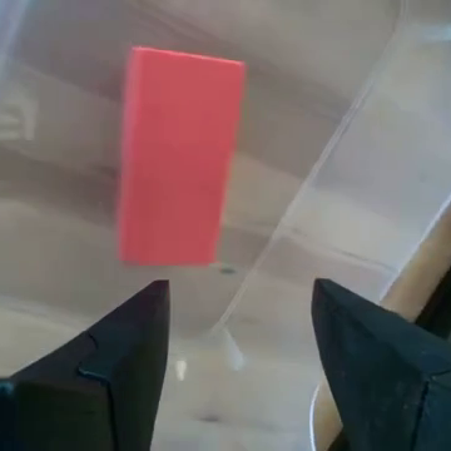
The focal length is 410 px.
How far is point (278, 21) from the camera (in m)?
0.141
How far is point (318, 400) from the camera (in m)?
0.234
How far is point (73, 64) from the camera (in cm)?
13.0
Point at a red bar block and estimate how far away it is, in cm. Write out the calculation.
Position in the image: (177, 154)
Edge pixels: (161, 265), (188, 53)
Size in the image = sqrt((188 - 161)^2 + (265 - 53)^2) = 214 px
Actual size ≈ 6.0 cm
Depth = focal length * actual size / size in the image = 410 * 6.0 / 214 = 11.5 cm
